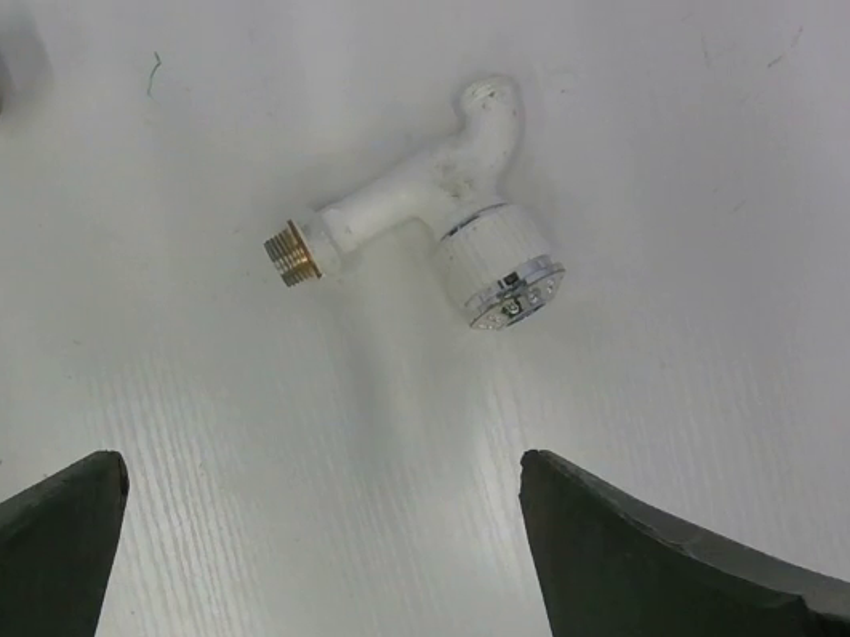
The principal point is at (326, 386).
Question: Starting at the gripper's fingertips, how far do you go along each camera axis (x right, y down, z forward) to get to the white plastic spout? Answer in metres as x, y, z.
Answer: 0.035, -0.089, 0.097

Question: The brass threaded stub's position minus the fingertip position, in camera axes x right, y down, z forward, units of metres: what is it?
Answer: -0.009, -0.065, 0.101

